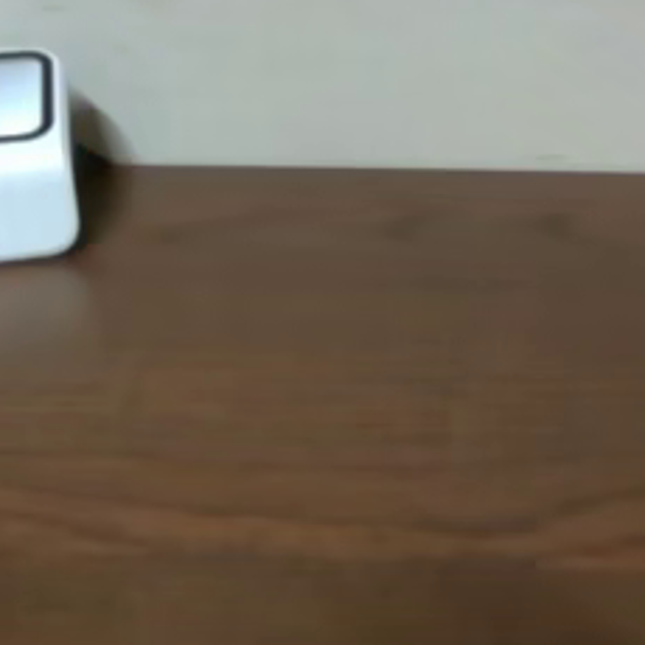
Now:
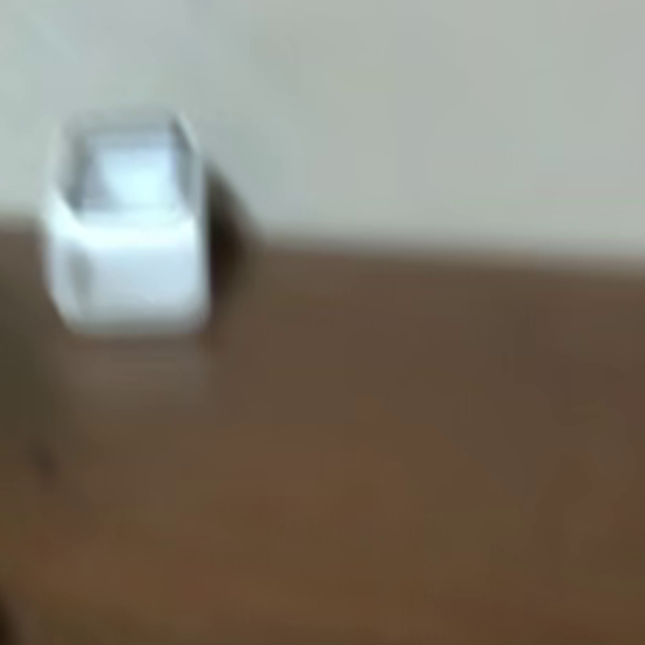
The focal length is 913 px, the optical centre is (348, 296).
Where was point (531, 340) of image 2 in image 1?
[416, 251]
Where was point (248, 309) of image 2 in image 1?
[128, 232]
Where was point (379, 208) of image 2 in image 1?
[261, 128]
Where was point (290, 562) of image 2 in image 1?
[170, 484]
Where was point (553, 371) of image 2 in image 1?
[438, 279]
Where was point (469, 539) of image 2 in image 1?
[353, 448]
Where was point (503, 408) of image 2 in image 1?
[388, 318]
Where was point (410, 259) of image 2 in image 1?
[295, 177]
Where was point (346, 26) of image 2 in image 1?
out of view
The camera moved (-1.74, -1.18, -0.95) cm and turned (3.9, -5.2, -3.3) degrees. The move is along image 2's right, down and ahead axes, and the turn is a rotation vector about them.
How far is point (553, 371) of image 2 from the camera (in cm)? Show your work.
Same point in image 1: (438, 279)
Lens distortion: small
With the camera's turn undone = (438, 279) rotated by (-3.9, 5.2, 3.3) degrees = (522, 349)
Shift in x = 522 - 553 = -31 px
Pixels from centre = 522 - 348 = 174 px
Depth = (focal length · move right - pixels from centre · move ahead) / shift = (913 · (-1.74) - 174 · (-0.95)) / (-31) = (-1588.62 - (-165.3)) / (-31) = -1423.32 / (-31) = 45.9 cm
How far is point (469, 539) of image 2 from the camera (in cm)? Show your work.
Same point in image 1: (353, 448)
Lens distortion: small
With the camera's turn undone = (353, 448) rotated by (-3.9, 5.2, 3.3) degrees = (426, 516)
Shift in x = 426 - 469 = -43 px
Pixels from centre = 426 - 348 = 78 px
Depth = (focal length · move right - pixels from centre · move ahead) / shift = (913 · (-1.74) - 78 · (-0.95)) / (-43) = (-1588.62 - (-74.1)) / (-43) = -1514.52 / (-43) = 35.2 cm
